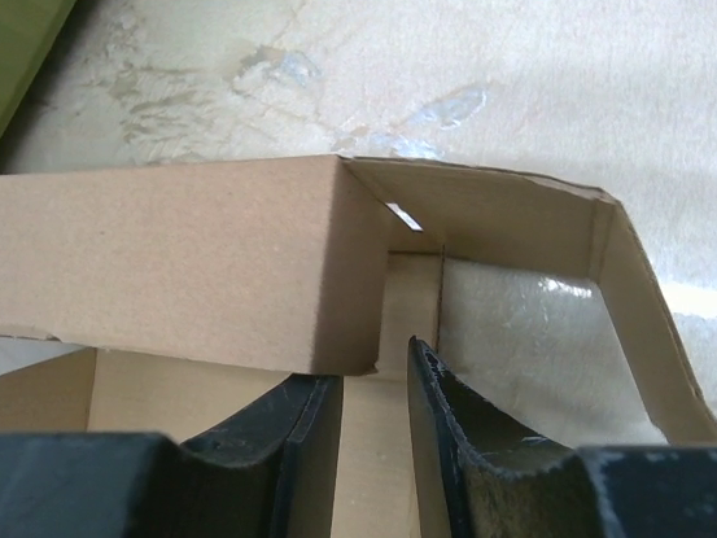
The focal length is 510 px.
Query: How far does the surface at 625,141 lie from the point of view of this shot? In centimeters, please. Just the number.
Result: 17.3
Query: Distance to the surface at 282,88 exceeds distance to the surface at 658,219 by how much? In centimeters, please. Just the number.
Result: 6.7
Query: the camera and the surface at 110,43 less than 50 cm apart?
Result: yes
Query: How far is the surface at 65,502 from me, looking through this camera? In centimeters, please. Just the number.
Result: 3.1
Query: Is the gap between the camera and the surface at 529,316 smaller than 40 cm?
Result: yes
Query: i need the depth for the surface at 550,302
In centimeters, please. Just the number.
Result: 17.6
